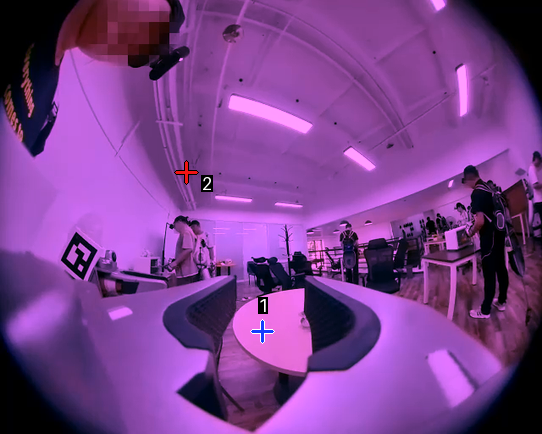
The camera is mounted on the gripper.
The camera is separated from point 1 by 0.51 metres.
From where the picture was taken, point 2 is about 2.34 metres away.
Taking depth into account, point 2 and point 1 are 2.93 metres apart.
